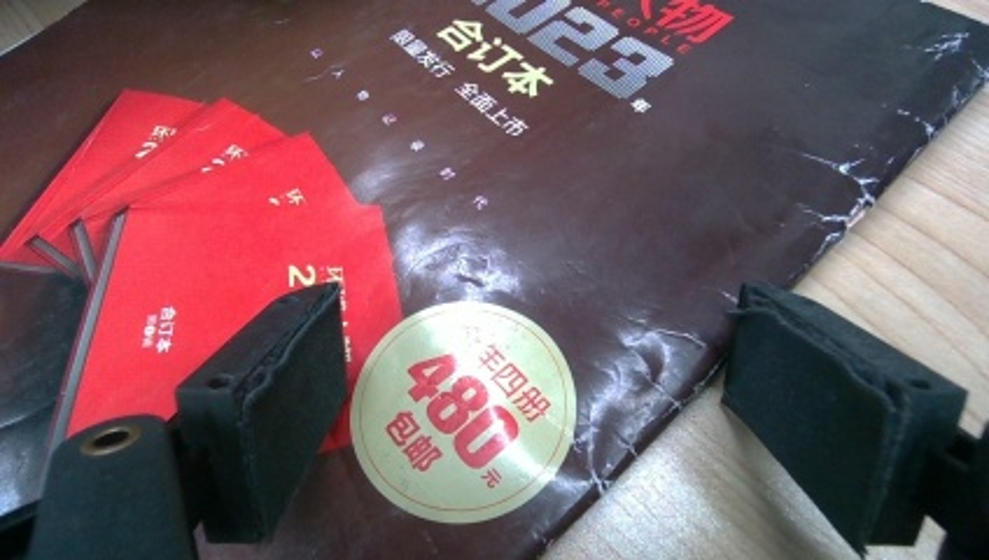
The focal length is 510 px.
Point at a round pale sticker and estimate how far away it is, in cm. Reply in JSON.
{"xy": [465, 400], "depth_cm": 9.6}
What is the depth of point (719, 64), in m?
0.136
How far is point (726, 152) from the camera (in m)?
0.122
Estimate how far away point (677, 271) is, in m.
0.107
